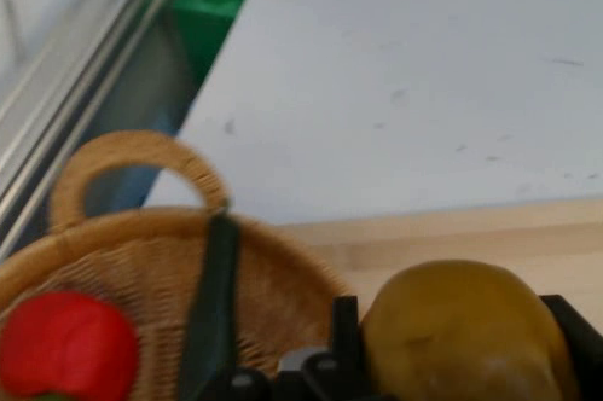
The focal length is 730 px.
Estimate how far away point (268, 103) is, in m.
0.62
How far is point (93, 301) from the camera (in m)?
0.42
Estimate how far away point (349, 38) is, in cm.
65.9
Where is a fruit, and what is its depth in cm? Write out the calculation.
Pixel: (470, 353)
Opposite edges: (367, 360), (566, 349)
Size in the image = √((566 - 367)² + (360 - 349)²) = 199 px
Physical size ≈ 4.1 cm
Distance = focal length · physical size / size in the image = 730 · 4.1 / 199 = 15.0 cm
